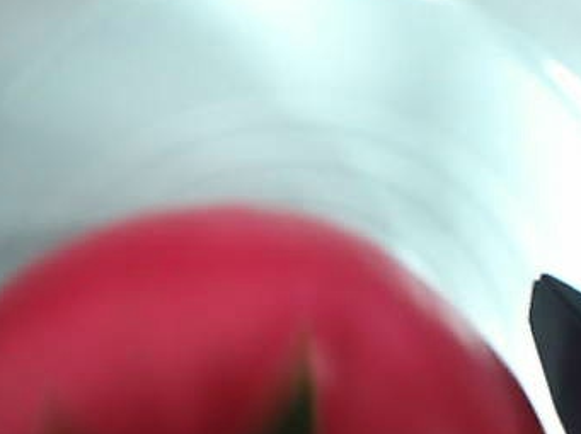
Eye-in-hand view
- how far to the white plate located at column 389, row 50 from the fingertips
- 51 mm
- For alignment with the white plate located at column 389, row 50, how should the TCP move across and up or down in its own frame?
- right: 25 mm, up: 33 mm
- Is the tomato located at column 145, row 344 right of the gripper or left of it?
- left
